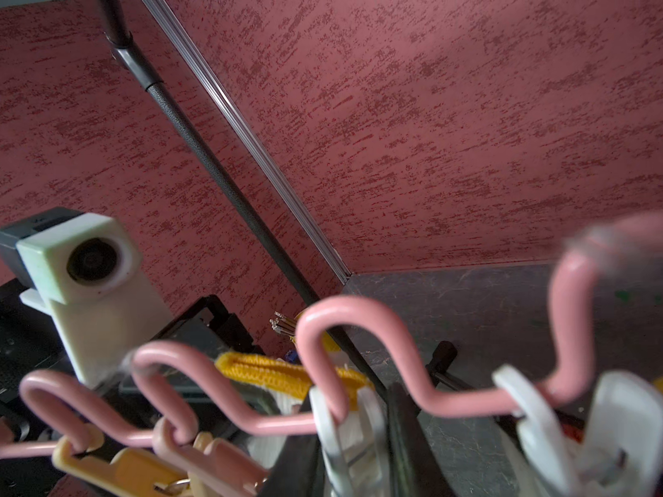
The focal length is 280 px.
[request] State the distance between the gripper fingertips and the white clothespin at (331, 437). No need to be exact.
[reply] Distance is 3 centimetres.
